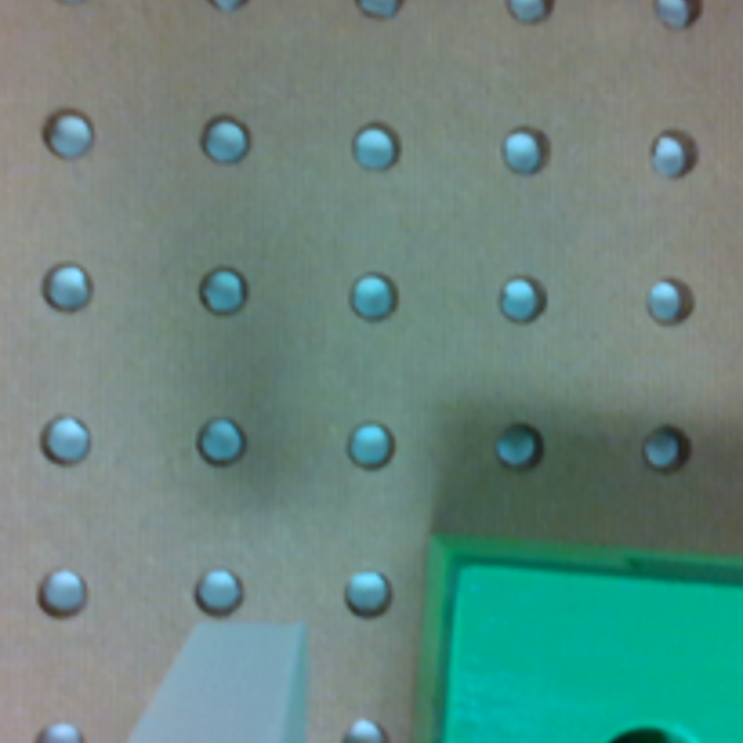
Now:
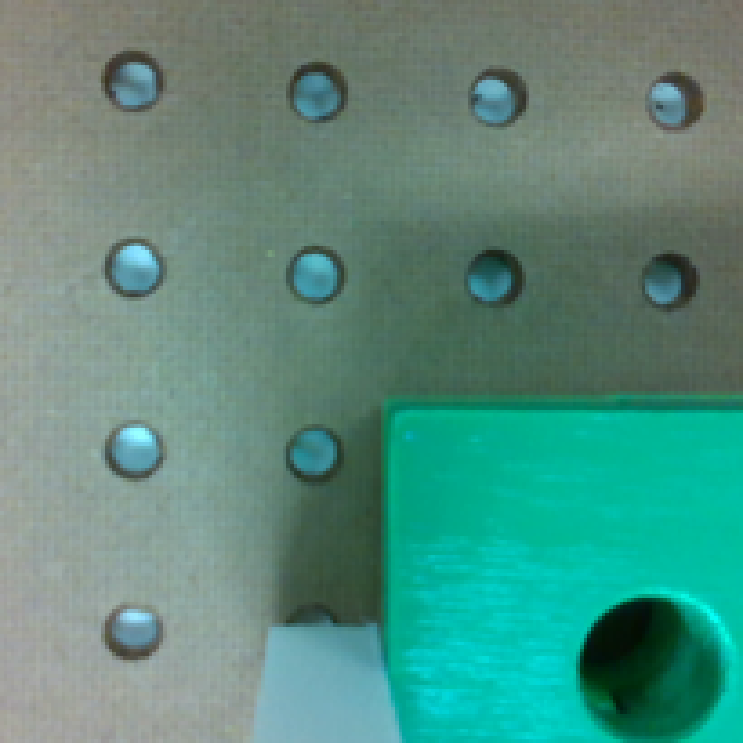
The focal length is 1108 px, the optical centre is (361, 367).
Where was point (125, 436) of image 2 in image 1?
[210, 579]
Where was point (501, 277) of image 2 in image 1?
[525, 442]
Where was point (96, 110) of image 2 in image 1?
[192, 315]
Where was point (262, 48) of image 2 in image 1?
[328, 262]
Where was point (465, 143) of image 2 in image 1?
[495, 336]
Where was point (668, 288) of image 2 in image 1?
[666, 451]
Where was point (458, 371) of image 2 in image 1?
[489, 525]
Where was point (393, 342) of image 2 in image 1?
[434, 501]
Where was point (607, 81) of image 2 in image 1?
[613, 285]
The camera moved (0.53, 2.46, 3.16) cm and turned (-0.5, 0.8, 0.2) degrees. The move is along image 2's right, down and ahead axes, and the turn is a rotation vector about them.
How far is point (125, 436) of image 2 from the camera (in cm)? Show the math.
Match in image 1: (210, 579)
Lens distortion: small
With the camera's turn undone = (210, 579) rotated by (0.5, -0.8, -0.2) degrees = (195, 570)
Parallax in y = 570 - 436 = 134 px
Pixels from centre = 570 - 367 = 203 px
Depth = (focal length * move down - pixels from centre * move ahead) / parallax = (1108 * 2.46 - 203 * 3.16) / 134 = (2725.68 - 641.48) / 134 = 2084.2 / 134 = 15.6 cm
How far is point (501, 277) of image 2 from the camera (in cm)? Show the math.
Match in image 1: (525, 442)
Lens distortion: small
With the camera's turn undone = (525, 442) rotated by (0.5, -0.8, -0.2) degrees = (509, 432)
Parallax in y = 432 - 277 = 155 px
Pixels from centre = 432 - 367 = 65 px
Depth = (focal length * move down - pixels from centre * move ahead) / parallax = (1108 * 2.46 - 65 * 3.16) / 155 = (2725.68 - 205.4) / 155 = 2520.28 / 155 = 16.3 cm
